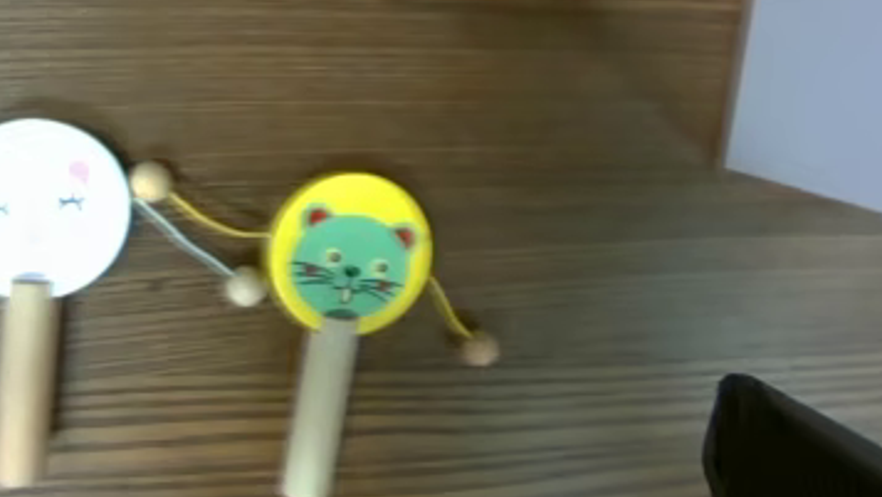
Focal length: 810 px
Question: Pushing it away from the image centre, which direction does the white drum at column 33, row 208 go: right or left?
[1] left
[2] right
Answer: 1

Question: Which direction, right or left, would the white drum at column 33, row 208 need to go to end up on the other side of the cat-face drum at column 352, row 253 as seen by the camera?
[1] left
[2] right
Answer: 2

